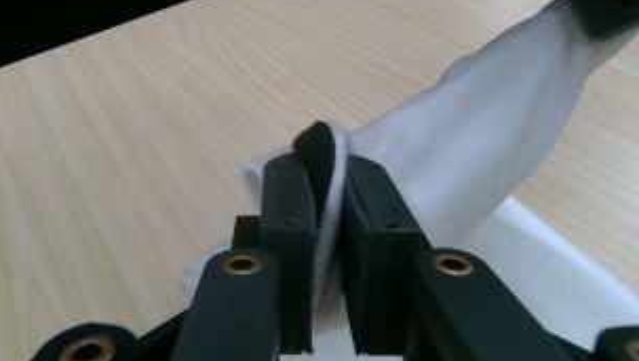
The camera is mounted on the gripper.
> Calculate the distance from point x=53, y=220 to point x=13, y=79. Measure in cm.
approximately 17.7 cm
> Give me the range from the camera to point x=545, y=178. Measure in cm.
approximately 28.7 cm
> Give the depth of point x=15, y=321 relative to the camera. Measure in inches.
approximately 8.7 in
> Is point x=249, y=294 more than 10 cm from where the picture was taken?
no
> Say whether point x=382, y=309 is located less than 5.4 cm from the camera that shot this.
no
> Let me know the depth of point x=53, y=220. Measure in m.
approximately 0.264 m
